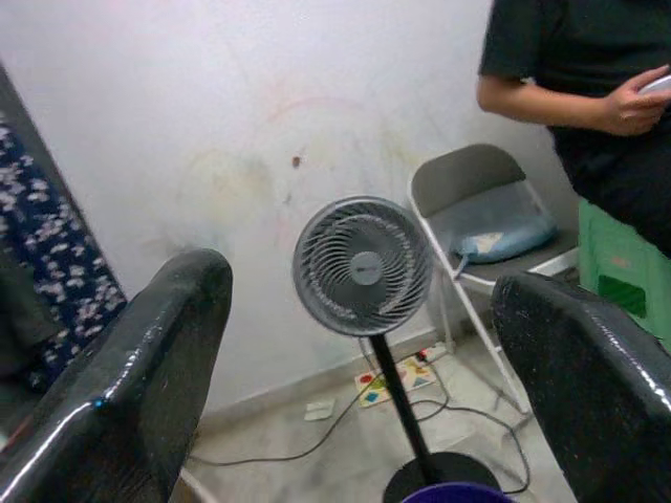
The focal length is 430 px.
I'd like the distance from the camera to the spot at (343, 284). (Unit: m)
0.79 metres.
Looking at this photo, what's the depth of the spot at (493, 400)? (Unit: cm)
128 centimetres.
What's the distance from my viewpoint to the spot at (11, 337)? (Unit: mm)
908 millimetres.
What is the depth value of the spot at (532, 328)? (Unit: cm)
9 centimetres.
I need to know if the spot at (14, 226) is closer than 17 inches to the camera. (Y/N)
N.
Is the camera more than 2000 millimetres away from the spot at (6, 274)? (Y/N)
N.
